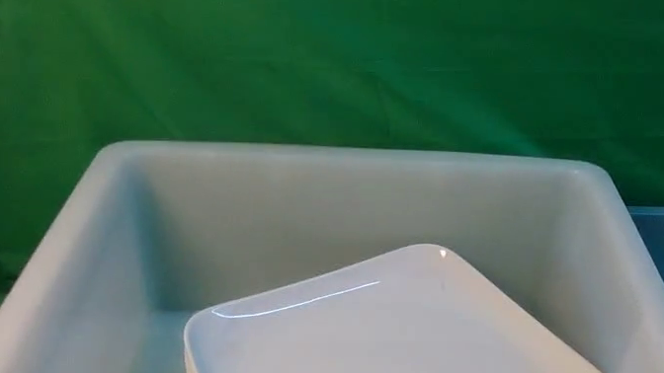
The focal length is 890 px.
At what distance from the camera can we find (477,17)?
67.6 centimetres

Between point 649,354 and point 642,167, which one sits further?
point 642,167

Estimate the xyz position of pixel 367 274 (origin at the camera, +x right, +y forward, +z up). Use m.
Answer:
(0.028, 0.704, -0.070)

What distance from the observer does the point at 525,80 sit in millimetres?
699

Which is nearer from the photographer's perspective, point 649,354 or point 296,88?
point 649,354

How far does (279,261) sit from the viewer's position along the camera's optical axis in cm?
72.8

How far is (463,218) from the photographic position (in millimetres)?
699

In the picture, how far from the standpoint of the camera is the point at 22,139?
77.2 centimetres

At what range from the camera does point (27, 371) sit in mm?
501

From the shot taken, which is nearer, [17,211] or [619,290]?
[619,290]

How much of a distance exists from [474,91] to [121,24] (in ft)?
0.918

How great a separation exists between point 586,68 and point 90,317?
410 millimetres

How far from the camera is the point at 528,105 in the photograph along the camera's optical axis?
27.92 inches

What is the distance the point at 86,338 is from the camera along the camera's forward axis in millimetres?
595

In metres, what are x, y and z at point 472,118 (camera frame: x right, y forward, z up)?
(0.114, 0.716, 0.055)

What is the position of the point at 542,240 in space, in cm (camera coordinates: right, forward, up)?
(16.9, 70.2, -4.3)

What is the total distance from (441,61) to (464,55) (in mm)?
19

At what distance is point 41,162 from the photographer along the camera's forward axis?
781 mm

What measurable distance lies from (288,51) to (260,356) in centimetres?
23.5

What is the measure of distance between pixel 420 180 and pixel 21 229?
363 mm

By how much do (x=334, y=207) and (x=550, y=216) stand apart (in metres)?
0.171
